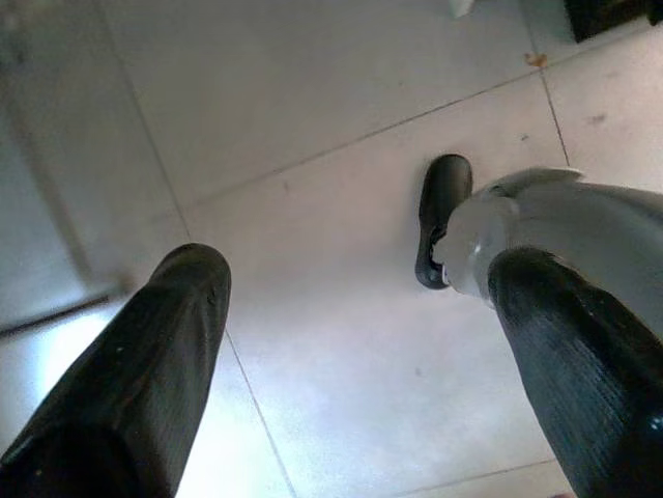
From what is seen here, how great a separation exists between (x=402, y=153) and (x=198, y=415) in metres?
0.566

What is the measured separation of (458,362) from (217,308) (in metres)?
0.619

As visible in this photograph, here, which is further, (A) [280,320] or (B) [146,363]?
(A) [280,320]

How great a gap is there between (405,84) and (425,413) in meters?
0.504

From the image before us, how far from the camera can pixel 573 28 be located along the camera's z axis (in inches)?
21.86

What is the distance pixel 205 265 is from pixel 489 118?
23.03 inches

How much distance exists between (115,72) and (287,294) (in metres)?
0.426

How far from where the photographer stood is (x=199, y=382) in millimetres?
82

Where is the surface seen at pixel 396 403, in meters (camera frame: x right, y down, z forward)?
(0.098, 0.250, 0.678)

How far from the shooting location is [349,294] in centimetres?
65.3

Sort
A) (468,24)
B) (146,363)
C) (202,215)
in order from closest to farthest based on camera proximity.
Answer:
(146,363), (468,24), (202,215)

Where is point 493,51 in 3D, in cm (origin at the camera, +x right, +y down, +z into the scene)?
(21.7, -26.9, 57.5)

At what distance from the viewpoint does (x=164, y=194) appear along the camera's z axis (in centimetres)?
66.2

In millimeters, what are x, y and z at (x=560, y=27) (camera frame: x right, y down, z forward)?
(302, -295, 562)

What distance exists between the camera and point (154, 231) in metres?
0.677

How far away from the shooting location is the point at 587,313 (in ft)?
0.225

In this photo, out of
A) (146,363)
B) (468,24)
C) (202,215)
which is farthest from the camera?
(202,215)

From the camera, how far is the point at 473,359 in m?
0.647

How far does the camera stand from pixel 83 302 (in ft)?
2.349

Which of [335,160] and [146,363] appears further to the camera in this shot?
[335,160]

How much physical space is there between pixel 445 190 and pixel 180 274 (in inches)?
21.40

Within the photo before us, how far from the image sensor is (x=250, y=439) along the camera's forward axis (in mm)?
732

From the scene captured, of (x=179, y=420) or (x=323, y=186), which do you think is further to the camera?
(x=323, y=186)
